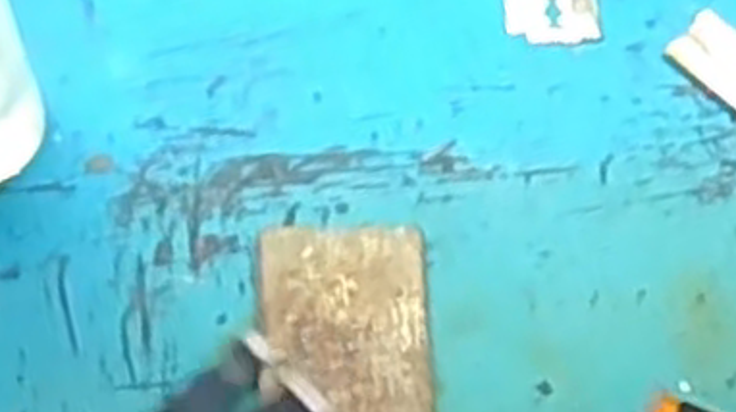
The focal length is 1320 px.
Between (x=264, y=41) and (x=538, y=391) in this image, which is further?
(x=264, y=41)

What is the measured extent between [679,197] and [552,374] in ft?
0.178

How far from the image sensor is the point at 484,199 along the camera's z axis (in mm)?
304

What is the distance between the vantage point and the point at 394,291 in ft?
0.948

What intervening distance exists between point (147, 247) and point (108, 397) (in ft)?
0.116

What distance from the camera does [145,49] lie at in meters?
0.315

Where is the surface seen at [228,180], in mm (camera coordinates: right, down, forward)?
(-32, -6, 302)

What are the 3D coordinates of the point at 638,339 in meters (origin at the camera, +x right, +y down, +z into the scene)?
(0.060, 0.029, 0.289)

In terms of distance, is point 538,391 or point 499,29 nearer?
point 538,391

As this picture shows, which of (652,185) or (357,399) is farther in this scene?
(652,185)

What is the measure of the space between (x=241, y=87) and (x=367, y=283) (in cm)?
5.9

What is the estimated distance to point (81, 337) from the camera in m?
0.284

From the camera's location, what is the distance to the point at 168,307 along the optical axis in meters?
0.288

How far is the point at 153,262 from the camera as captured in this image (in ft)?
0.959

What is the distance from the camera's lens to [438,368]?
0.283 m

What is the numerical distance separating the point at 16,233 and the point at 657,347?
14.4 centimetres

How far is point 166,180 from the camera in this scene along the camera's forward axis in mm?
301

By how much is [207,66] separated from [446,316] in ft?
0.275

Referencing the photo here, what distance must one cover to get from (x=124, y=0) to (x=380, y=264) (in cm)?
9.3

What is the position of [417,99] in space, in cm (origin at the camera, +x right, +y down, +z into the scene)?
(1.2, -2.5, 31.5)

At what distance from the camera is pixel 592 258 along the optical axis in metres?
0.298
